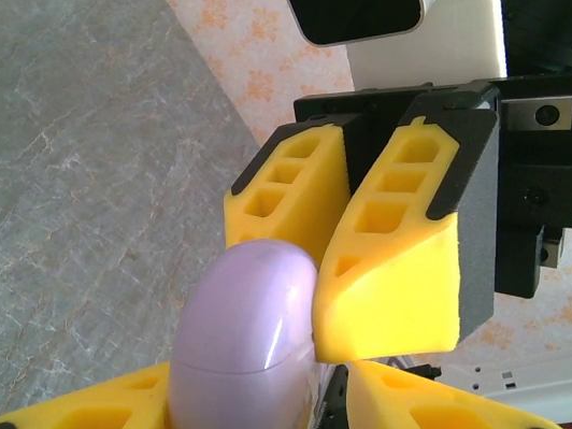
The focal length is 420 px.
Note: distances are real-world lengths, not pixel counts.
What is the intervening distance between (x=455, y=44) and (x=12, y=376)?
0.996 feet

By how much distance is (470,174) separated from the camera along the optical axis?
0.09m

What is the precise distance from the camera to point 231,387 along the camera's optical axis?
0.07 meters

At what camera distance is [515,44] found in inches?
6.85

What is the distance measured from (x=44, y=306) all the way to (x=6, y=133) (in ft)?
0.48

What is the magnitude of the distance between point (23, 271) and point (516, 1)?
1.082 feet

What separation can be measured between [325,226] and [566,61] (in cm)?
12.3

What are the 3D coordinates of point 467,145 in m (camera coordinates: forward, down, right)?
(0.102, -0.016, 0.043)

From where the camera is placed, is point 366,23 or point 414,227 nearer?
point 414,227

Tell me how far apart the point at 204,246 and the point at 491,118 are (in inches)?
15.51

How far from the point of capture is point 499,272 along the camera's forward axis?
14.0 centimetres

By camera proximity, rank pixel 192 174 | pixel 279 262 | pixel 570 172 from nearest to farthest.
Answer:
pixel 279 262, pixel 570 172, pixel 192 174

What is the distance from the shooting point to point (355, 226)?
0.318 feet

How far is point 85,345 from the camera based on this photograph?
307mm

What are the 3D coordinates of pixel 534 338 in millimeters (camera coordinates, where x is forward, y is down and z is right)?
(701, 202, 405)

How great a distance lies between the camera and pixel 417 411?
7.0 cm

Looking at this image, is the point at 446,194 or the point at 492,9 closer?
the point at 446,194

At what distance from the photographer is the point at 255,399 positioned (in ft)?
0.23

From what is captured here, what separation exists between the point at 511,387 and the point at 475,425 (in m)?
0.39

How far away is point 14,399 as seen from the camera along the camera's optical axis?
0.25m

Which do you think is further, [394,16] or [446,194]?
[394,16]

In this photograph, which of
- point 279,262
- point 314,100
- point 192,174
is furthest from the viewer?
point 192,174

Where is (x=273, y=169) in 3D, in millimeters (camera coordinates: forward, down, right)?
(127, -13, -4)
